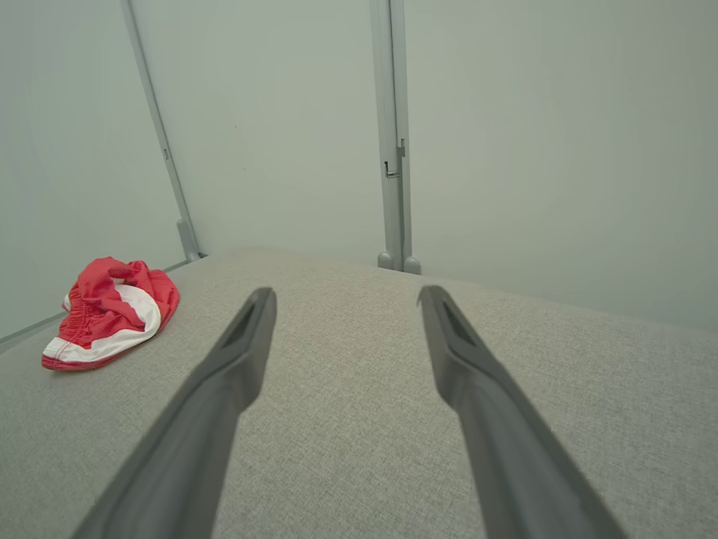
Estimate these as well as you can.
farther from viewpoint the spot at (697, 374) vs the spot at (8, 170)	spot at (8, 170)
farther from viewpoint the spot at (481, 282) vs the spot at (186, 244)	spot at (186, 244)
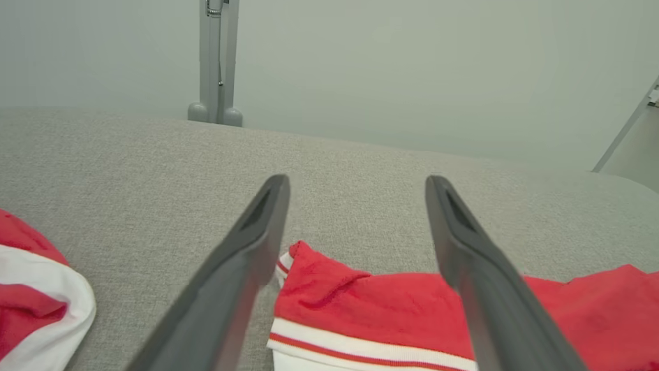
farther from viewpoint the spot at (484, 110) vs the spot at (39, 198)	spot at (484, 110)
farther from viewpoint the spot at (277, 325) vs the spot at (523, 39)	spot at (523, 39)
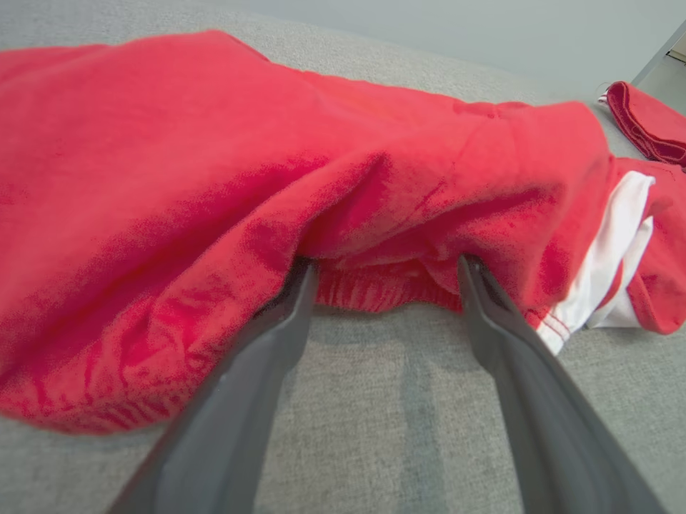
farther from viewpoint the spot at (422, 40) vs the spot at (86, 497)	spot at (422, 40)
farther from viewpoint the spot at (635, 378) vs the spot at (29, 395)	spot at (635, 378)
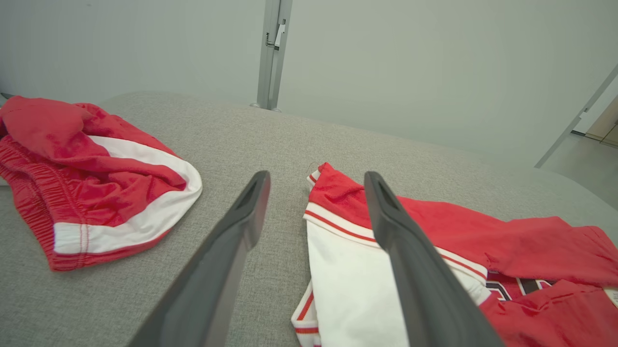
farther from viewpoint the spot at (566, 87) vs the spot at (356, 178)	spot at (566, 87)
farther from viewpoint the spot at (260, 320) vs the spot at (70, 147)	spot at (70, 147)
